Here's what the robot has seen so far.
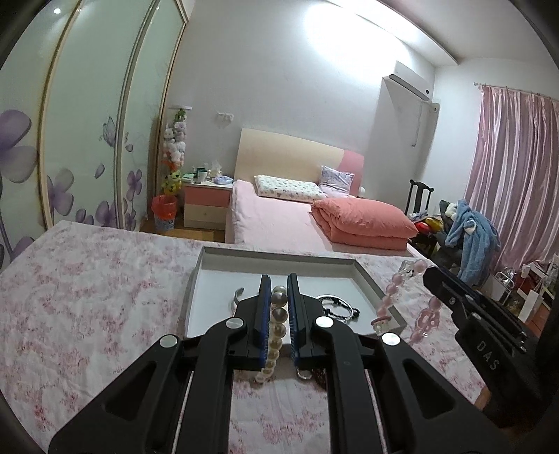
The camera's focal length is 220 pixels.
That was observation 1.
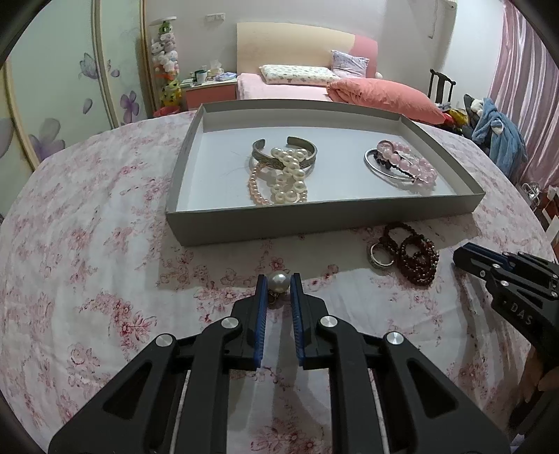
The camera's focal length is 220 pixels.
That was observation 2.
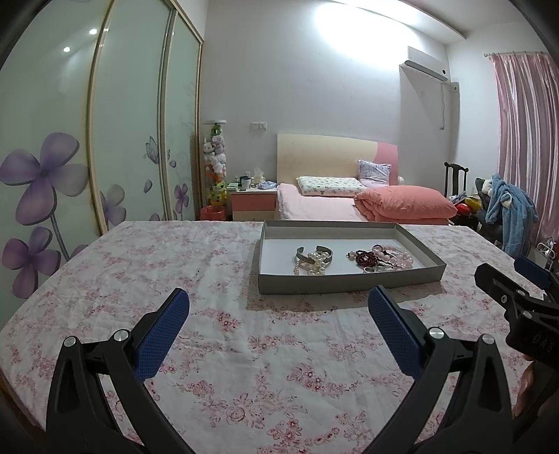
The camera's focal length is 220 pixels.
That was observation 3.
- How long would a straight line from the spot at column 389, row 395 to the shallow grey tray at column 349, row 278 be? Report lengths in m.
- A string stretched from the spot at column 389, row 395 to the shallow grey tray at column 349, row 278 would measure 0.17m.
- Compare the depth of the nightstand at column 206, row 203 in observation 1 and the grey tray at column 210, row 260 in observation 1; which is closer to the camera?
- Between the nightstand at column 206, row 203 in observation 1 and the grey tray at column 210, row 260 in observation 1, the lens is nearest to the grey tray.
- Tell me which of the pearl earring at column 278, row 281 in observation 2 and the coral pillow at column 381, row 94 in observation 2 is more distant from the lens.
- Between the coral pillow at column 381, row 94 in observation 2 and the pearl earring at column 278, row 281 in observation 2, the one that lies farther from the camera is the coral pillow.
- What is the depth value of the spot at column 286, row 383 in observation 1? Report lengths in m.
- The z-distance from the camera to the spot at column 286, row 383 in observation 1 is 0.20m.
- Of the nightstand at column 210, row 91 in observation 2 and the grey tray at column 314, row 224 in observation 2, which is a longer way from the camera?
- Comparing how far the nightstand at column 210, row 91 in observation 2 and the grey tray at column 314, row 224 in observation 2 are from the camera, the farther is the nightstand.
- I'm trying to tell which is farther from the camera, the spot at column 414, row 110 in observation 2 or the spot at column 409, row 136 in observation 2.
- In terms of distance to the camera, between the spot at column 414, row 110 in observation 2 and the spot at column 409, row 136 in observation 2 the larger belongs to the spot at column 414, row 110 in observation 2.
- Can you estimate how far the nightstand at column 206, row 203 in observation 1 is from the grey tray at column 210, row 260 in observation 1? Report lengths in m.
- In the real scene, the grey tray at column 210, row 260 in observation 1 and the nightstand at column 206, row 203 in observation 1 are separated by 1.70m, point to point.
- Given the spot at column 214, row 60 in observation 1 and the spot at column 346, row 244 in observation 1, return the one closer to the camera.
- Between the spot at column 214, row 60 in observation 1 and the spot at column 346, row 244 in observation 1, the one more in the foreground is the spot at column 346, row 244 in observation 1.
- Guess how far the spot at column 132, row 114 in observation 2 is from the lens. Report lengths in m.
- The spot at column 132, row 114 in observation 2 sits 1.26m from the camera.
